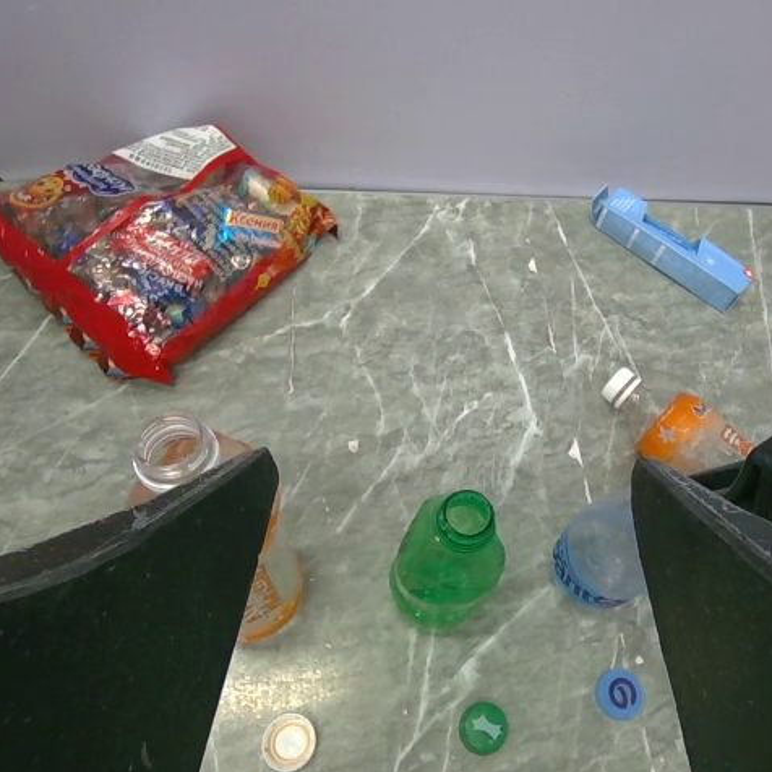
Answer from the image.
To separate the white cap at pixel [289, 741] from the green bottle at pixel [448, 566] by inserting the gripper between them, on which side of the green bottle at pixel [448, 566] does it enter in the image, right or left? left
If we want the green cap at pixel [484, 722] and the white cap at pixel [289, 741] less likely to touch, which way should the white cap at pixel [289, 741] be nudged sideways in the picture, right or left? left
